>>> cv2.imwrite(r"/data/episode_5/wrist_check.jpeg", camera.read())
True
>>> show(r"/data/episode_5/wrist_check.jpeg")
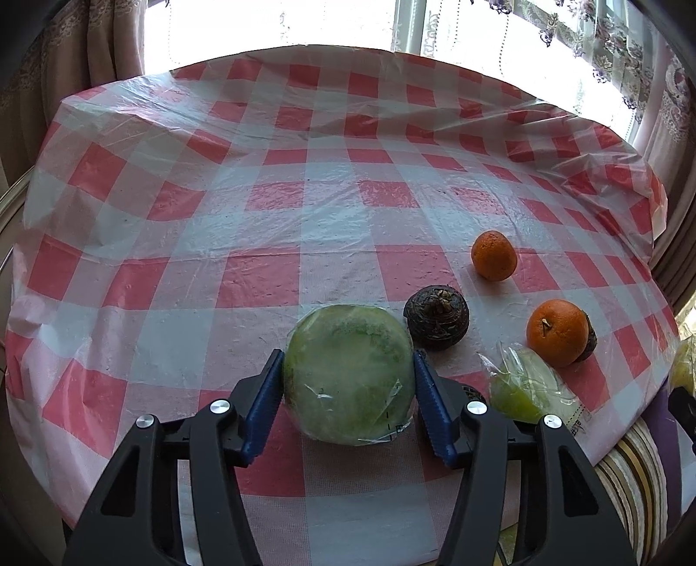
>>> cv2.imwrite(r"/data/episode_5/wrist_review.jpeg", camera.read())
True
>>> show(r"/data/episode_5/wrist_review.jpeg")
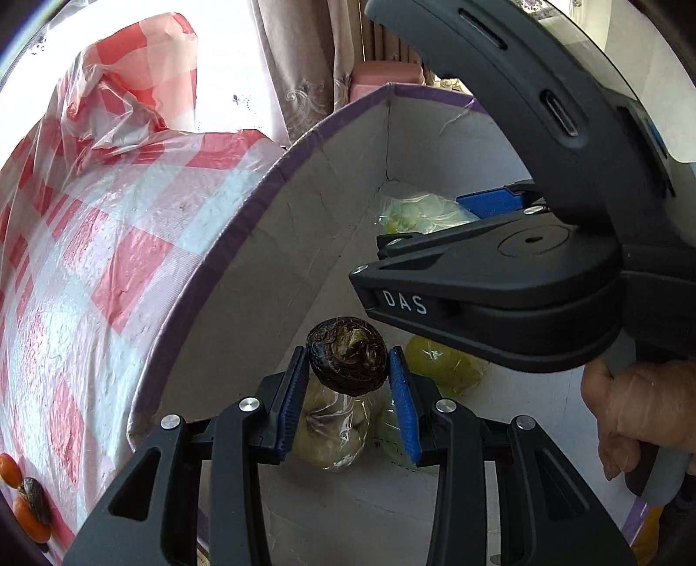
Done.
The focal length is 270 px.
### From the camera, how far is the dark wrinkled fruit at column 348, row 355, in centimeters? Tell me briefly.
That's 11.2 cm.

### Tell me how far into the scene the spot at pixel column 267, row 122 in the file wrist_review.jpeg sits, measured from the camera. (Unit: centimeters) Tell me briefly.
Looks like 90.4 cm.

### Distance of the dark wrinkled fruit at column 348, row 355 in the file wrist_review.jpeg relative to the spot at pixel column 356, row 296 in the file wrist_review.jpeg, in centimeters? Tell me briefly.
It comes to 10.8 cm.

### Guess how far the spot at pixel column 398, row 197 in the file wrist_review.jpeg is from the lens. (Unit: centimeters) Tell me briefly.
Looks like 26.4 cm.

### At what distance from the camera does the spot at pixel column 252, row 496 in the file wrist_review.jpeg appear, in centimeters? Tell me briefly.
I'd estimate 4.6 cm.

